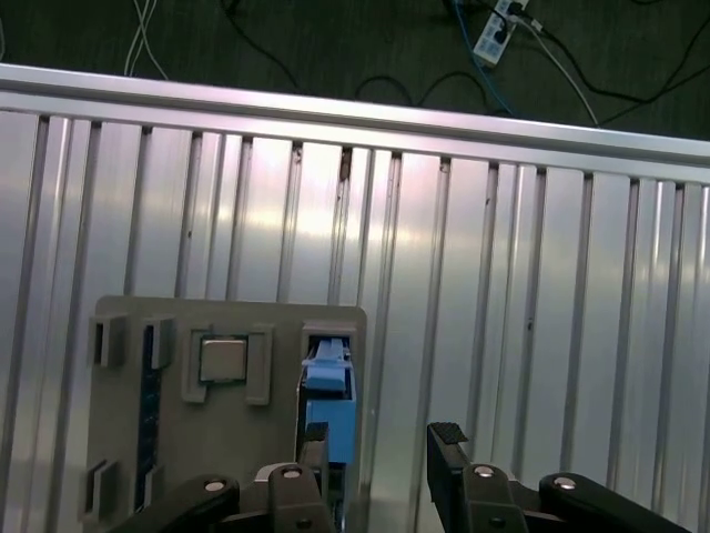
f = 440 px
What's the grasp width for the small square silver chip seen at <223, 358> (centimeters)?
That'd be about 3.2 centimeters.
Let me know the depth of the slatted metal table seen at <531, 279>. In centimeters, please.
36.0 centimeters.
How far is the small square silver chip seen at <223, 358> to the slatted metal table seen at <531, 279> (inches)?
Close to 9.9 inches.
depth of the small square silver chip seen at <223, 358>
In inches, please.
Roughly 12.8 inches.
